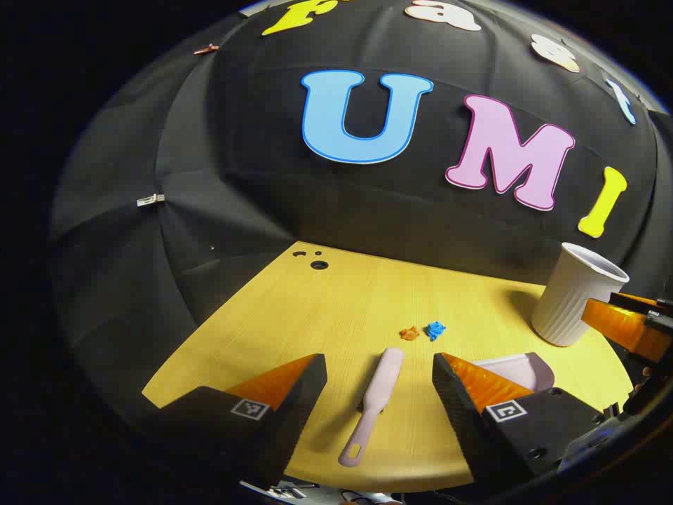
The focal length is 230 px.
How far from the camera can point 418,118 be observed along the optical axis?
18.38 inches

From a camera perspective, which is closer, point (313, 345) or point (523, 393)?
point (523, 393)

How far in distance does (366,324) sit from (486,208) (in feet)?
1.61

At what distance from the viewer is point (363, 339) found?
40.6cm

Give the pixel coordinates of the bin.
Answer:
[575, 292]

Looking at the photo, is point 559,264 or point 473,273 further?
point 473,273

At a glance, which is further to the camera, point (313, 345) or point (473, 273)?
point (473, 273)

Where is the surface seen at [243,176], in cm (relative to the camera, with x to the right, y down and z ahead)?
(-33.0, -29.2, 68.9)

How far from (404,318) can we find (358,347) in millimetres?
141

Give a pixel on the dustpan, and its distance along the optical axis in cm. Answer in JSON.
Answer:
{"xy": [521, 368], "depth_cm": 26.9}

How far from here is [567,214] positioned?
39.6 cm

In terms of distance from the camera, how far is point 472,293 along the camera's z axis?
1.824ft

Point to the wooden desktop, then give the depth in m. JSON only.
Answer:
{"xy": [350, 301], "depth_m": 0.515}

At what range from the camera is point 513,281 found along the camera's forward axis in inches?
23.98

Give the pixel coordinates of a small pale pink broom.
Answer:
(374, 403)

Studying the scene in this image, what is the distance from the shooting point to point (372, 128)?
1.678ft

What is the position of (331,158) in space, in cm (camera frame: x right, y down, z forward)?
(-2.4, -30.0, 58.2)

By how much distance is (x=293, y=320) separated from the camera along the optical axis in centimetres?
44.5

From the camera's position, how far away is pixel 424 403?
0.26m

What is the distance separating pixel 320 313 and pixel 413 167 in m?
0.48

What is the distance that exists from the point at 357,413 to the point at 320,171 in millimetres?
659
